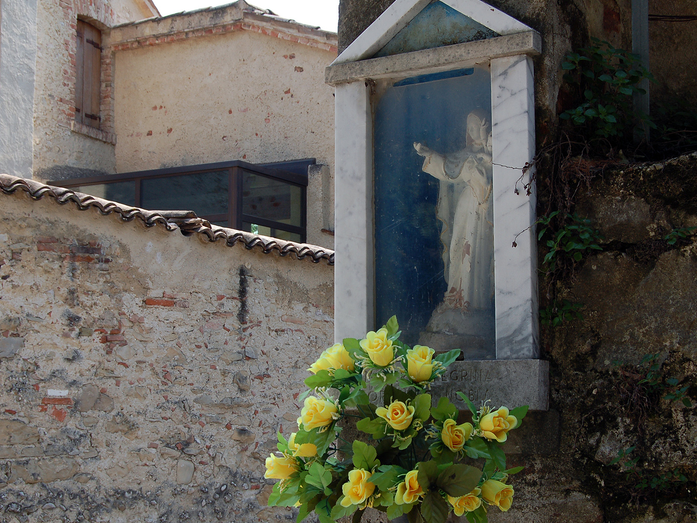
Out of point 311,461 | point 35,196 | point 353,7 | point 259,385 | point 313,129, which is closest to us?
point 311,461

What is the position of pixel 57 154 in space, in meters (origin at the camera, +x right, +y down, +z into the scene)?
(-3.63, -1.33, 9.50)

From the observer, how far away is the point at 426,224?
314 centimetres

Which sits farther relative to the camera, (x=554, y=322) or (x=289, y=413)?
(x=289, y=413)

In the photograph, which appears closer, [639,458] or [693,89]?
[639,458]

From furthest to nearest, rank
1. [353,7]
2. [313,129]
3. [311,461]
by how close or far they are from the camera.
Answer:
[313,129] → [353,7] → [311,461]

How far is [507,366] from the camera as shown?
275 cm

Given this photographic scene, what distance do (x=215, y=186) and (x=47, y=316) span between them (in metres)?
3.81

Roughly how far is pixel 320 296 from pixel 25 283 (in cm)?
246

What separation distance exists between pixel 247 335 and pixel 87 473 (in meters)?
1.59

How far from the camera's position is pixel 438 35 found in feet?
10.2

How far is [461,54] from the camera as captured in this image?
2.98 meters

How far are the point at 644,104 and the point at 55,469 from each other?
165 inches

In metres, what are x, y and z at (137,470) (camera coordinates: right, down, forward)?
(-1.50, 1.48, 5.39)

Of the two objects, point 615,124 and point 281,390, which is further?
point 281,390

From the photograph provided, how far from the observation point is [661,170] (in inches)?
112

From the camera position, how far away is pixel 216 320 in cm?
595

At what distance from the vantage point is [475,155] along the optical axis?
3051mm

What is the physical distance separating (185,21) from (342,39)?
7184 millimetres

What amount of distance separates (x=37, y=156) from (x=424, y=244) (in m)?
7.37

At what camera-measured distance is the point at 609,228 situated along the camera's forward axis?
2.91m

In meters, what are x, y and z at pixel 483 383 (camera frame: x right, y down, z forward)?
(0.49, 0.44, 2.77)

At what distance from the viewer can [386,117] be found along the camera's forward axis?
3.25 m
